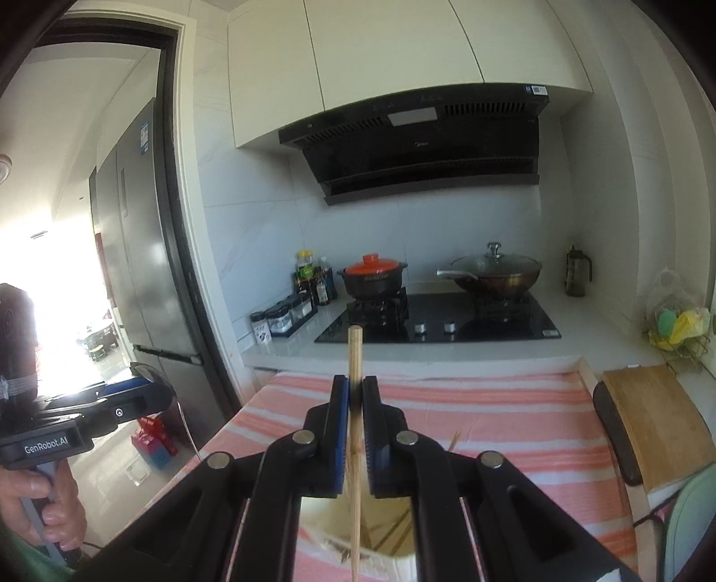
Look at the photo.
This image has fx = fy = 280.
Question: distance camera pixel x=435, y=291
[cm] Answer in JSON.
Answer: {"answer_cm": 114.1}

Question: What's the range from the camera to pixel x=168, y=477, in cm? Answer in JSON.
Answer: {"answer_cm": 118.0}

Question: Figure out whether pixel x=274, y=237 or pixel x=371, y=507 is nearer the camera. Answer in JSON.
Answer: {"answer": "pixel x=371, y=507"}

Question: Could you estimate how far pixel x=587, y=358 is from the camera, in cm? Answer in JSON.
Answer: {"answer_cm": 47.7}

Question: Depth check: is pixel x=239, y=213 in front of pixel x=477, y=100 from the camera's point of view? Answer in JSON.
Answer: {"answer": false}

